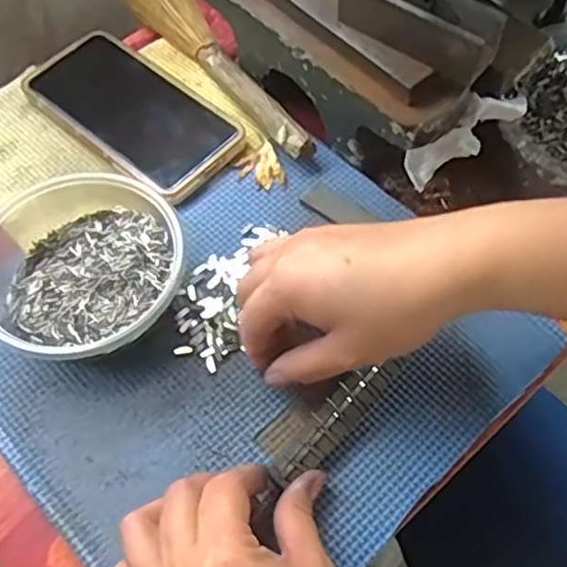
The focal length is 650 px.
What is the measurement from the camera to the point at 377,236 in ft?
0.965

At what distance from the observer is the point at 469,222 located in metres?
0.289

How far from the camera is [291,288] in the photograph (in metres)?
0.297

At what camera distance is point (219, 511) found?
0.888ft

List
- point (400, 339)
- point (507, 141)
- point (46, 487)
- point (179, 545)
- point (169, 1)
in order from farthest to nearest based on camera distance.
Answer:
1. point (169, 1)
2. point (507, 141)
3. point (46, 487)
4. point (400, 339)
5. point (179, 545)

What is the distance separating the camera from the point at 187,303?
1.280ft

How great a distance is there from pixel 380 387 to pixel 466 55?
0.182m

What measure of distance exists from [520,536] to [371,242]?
0.891 ft

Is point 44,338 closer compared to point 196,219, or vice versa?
point 44,338

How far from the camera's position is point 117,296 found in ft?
1.211

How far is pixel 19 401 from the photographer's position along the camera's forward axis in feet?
1.203

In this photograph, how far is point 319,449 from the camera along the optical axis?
13.06 inches

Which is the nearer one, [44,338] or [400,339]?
[400,339]

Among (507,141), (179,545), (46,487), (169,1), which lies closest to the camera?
(179,545)

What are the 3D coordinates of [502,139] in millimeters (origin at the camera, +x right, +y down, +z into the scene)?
(140, -92, 420)

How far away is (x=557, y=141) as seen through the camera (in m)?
0.413

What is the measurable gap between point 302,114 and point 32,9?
332 millimetres

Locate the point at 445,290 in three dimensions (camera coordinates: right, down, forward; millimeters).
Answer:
(71, 3, 285)

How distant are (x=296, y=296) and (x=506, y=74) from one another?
20.4cm

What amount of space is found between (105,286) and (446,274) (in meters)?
0.195

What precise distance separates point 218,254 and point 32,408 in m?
0.139

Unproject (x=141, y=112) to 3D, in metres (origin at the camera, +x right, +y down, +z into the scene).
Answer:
(-0.098, -0.117, 0.462)

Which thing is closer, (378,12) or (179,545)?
(179,545)
